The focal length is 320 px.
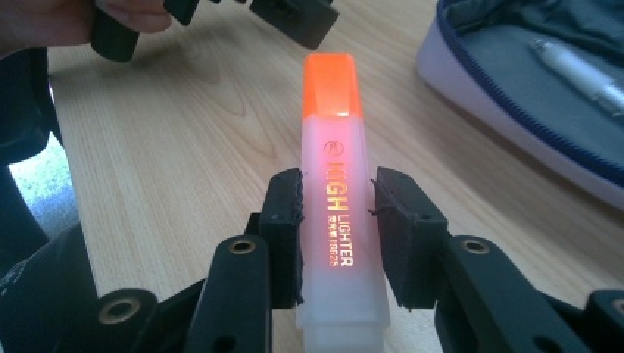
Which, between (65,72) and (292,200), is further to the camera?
(65,72)

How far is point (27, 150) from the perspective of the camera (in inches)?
9.16

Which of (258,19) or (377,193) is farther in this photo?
(258,19)

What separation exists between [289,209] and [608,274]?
0.13 meters

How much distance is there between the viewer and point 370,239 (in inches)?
3.46

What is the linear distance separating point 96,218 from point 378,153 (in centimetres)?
14.6

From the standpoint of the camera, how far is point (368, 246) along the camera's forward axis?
0.285 feet

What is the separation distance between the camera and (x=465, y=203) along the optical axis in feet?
0.48

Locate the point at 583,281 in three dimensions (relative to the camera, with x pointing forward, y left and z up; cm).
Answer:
(12.3, -10.6, -4.1)

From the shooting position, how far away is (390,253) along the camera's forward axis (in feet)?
0.27

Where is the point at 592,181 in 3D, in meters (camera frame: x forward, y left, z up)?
(0.122, -0.108, -0.002)

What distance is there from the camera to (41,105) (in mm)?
235

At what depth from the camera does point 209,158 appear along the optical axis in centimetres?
17.5

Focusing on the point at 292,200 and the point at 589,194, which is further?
the point at 589,194

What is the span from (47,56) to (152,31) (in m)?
0.11

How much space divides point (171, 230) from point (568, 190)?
186 mm

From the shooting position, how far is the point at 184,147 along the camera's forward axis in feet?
0.59

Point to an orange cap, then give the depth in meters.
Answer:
(331, 87), 0.131 meters
